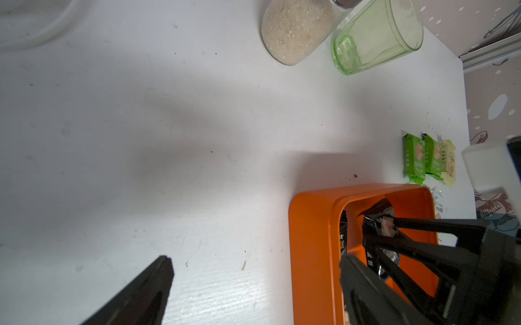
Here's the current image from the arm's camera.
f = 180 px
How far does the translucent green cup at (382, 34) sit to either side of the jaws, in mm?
133 mm right
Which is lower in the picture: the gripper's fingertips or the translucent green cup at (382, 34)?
The gripper's fingertips
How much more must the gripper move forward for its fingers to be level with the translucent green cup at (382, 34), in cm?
Around 16.6 cm
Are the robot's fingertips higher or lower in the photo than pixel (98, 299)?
Higher
